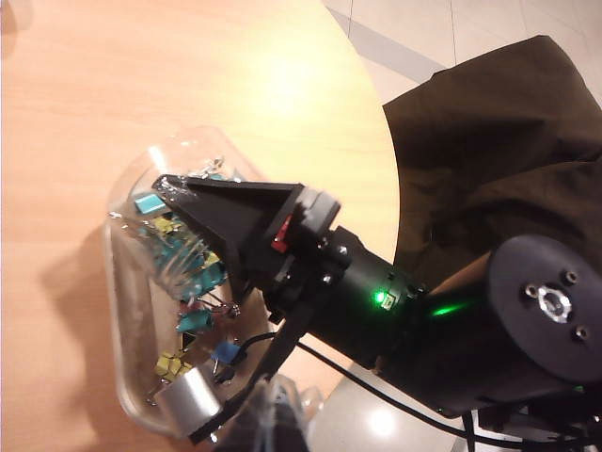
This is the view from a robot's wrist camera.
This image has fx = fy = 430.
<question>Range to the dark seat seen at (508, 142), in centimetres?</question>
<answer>72.0</answer>
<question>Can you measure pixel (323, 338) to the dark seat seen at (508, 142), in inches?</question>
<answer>24.6</answer>
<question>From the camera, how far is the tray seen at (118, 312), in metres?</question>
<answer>0.305</answer>
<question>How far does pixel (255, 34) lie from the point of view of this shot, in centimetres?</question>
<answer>53.7</answer>
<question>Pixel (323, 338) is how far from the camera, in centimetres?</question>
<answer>22.6</answer>
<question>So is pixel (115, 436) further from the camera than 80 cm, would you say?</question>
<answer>no</answer>
